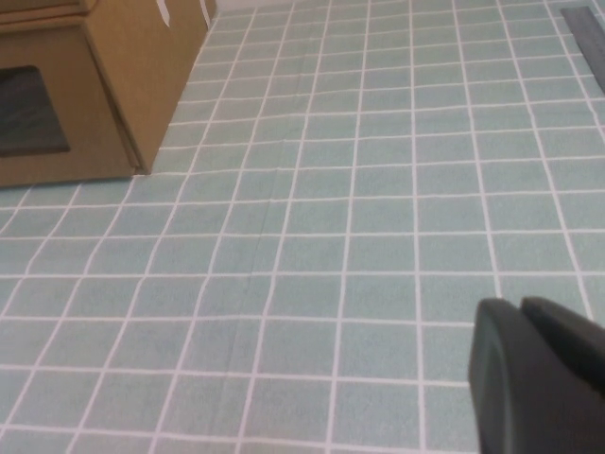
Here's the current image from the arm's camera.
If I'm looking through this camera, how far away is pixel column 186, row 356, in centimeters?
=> around 36.0 cm
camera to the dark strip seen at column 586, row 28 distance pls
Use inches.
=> around 23.0 in
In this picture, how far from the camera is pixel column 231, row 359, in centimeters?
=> around 35.3 cm
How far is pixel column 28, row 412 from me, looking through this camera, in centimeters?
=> around 34.8 cm
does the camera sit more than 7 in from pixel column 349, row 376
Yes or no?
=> yes
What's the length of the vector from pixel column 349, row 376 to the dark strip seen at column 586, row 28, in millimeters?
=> around 467 mm
